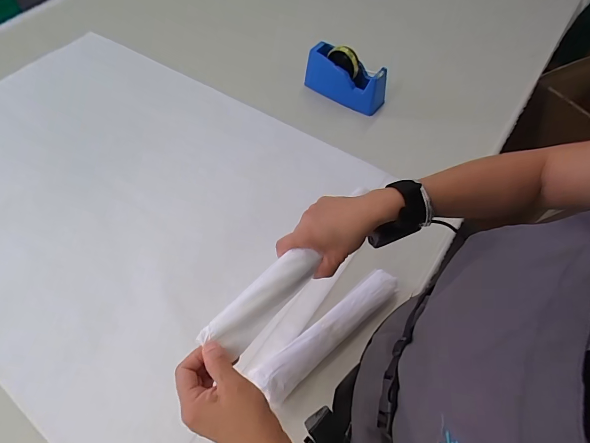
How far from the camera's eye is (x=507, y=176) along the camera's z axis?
1.227 feet

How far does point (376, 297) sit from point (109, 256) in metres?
0.49

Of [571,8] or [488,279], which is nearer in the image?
[488,279]

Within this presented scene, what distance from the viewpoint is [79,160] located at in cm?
75.7

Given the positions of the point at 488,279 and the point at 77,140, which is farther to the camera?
the point at 77,140

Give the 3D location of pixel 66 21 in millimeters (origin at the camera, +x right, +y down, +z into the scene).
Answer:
(-778, -679, 1147)

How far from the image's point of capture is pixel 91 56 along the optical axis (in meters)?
0.96

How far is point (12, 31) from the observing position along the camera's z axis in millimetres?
1080

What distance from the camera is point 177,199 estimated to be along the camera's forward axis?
0.69 meters

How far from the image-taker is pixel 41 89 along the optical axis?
0.91 m

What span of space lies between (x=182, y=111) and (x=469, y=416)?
81.9 cm

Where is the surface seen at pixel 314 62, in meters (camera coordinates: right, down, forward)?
(0.048, -0.394, 0.835)

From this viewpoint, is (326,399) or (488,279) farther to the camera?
(326,399)

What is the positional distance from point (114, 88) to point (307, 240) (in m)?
0.74

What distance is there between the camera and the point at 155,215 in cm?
66.7

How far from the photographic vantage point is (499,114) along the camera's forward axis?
1.32 m

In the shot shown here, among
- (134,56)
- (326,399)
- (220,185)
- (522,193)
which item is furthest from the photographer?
(134,56)

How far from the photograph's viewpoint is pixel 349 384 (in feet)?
1.54

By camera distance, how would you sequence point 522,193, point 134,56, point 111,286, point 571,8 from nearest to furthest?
1. point 522,193
2. point 111,286
3. point 134,56
4. point 571,8

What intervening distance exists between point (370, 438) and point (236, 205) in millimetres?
483

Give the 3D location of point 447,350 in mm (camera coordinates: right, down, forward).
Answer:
(110, 94, 241)

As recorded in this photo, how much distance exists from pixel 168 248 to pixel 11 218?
36.8 cm

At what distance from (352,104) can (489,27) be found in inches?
31.04
